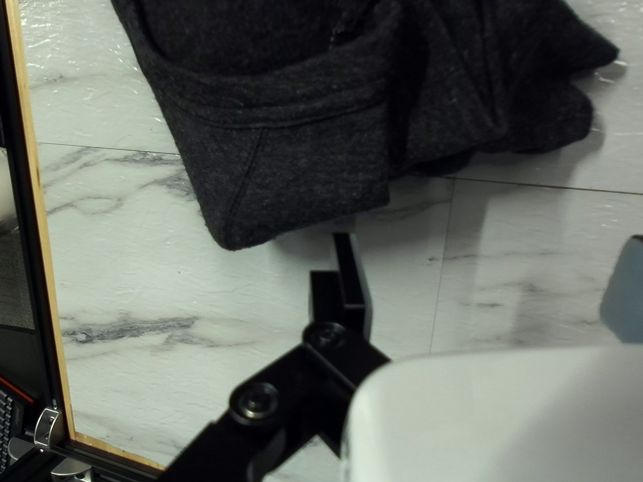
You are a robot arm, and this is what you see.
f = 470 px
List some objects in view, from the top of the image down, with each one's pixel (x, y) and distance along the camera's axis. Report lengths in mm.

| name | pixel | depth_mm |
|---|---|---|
| dark gray cloth garment | [281, 116] | 201 |
| metal clamp | [49, 429] | 461 |
| metal clamp | [17, 447] | 452 |

